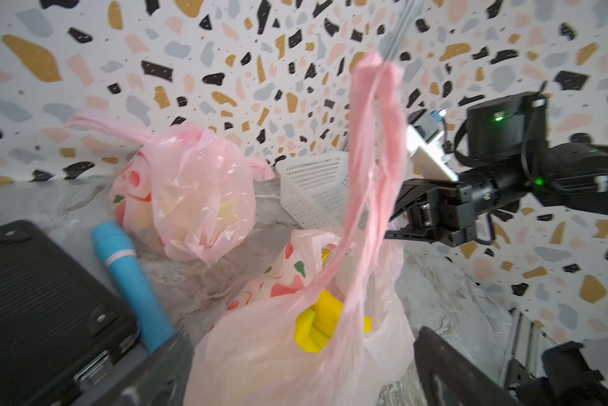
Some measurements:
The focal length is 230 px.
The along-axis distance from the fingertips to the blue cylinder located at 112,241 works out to 8 inches.
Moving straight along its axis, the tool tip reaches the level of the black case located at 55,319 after 4 inches.
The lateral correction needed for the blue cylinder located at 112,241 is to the left.
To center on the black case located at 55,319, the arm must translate left.
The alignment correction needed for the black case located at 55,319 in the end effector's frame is 10 inches left and 4 inches down.
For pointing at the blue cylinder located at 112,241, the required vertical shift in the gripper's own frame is down.
